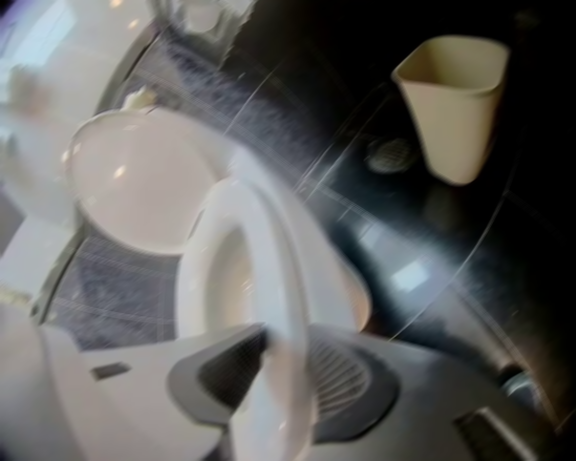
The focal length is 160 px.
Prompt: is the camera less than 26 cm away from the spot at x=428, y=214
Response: No

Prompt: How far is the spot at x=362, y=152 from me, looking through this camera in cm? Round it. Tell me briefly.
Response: Roughly 58 cm from the viewpoint.

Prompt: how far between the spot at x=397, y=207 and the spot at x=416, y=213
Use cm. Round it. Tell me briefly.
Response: They're about 6 cm apart.

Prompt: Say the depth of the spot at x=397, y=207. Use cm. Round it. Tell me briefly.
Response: Looks like 43 cm.

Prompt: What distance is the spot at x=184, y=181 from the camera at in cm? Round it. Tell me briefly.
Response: It's about 33 cm away.

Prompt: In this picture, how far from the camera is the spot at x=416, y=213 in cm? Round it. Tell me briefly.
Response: 39 cm.

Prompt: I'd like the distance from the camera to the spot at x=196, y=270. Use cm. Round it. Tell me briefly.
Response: That's 33 cm.

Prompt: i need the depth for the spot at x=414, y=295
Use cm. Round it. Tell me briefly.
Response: It's about 33 cm away.

